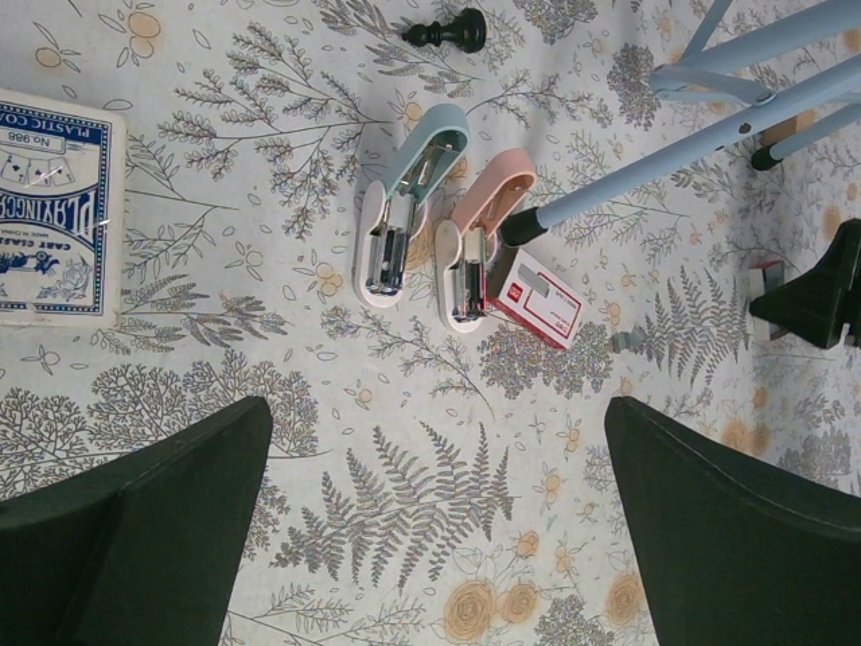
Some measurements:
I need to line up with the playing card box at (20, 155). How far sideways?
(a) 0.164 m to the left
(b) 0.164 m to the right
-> (a)
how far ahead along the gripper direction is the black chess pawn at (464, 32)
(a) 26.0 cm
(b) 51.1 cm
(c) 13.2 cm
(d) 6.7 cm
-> (a)
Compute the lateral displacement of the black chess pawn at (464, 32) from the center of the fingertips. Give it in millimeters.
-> 11 mm to the right.
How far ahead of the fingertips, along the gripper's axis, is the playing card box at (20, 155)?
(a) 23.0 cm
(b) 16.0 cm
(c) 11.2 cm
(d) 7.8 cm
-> (c)
